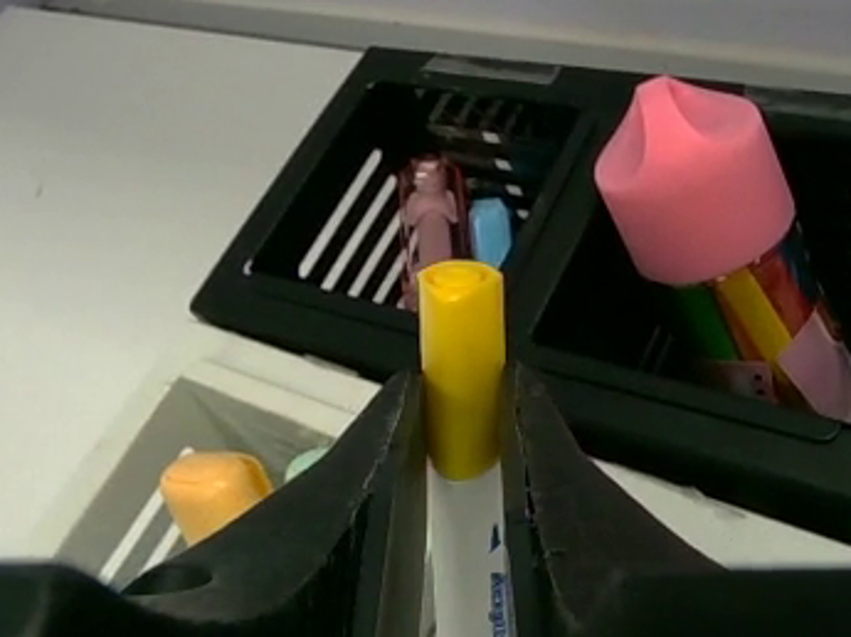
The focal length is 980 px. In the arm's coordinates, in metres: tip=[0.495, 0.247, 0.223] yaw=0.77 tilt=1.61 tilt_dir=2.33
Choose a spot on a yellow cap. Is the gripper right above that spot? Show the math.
Yellow cap: pixel (462, 374)
Going straight down, the gripper lands at: (466, 394)
Error right in the picture ≈ 0.004 m
Error up in the picture ≈ -0.006 m (as if seen from straight overhead; perspective puts the point's pixel above the landing spot)
Picture right, in the arm's axes = (cos(yaw), sin(yaw)) = (cos(0.77), sin(0.77)) = (0.718, 0.696)
Picture up, in the arm's axes = (-sin(yaw), cos(yaw)) = (-0.696, 0.718)
Move = error right × picture right + error up × picture up = 0.004 × (0.718, 0.696) + (-0.006) × (-0.696, 0.718) = (0.007, -0.002) m
New position = tip + move = (0.495, 0.247) + (0.007, -0.002) = (0.502, 0.245) m
Distance to move = √(0.007² + (-0.002)²) = 0.007 m
Lined up (within 0.02 m)? 0.007 < 0.02, so yes
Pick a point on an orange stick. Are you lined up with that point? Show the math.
Orange stick: pixel (213, 485)
Going straight down, the gripper lands at: (466, 394)
Error right in the picture ≈ -0.074 m
Error up in the picture ≈ 0.023 m (as if seen from straight overhead; perspective puts the point's pixel below the landing spot)
Picture right, in the arm's axes = (cos(yaw), sin(yaw)) = (cos(0.77), sin(0.77)) = (0.718, 0.696)
Picture up, in the arm's axes = (-sin(yaw), cos(yaw)) = (-0.696, 0.718)
Move = error right × picture right + error up × picture up = -0.074 × (0.718, 0.696) + 0.023 × (-0.696, 0.718) = (-0.069, -0.035) m
New position = tip + move = (0.495, 0.247) + (-0.069, -0.035) = (0.426, 0.212) m
Distance to move = √((-0.069)² + (-0.035)²) = 0.077 m
Lined up (within 0.02 m)? 0.077 ≥ 0.02, so no
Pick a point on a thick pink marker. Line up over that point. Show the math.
Thick pink marker: pixel (694, 176)
Going straight down, the gripper lands at: (466, 394)
Error right in the picture ≈ 0.040 m
Error up in the picture ≈ 0.074 m
Picture right, in the arm's axes = (cos(yaw), sin(yaw)) = (cos(0.77), sin(0.77)) = (0.718, 0.696)
Picture up, in the arm's axes = (-sin(yaw), cos(yaw)) = (-0.696, 0.718)
Move = error right × picture right + error up × picture up = 0.040 × (0.718, 0.696) + 0.074 × (-0.696, 0.718) = (-0.023, 0.081) m
New position = tip + move = (0.495, 0.247) + (-0.023, 0.081) = (0.472, 0.328) m
Distance to move = √((-0.023)² + 0.081²) = 0.084 m
Lined up already (within 0.02 m)? 0.084 ≥ 0.02, so no
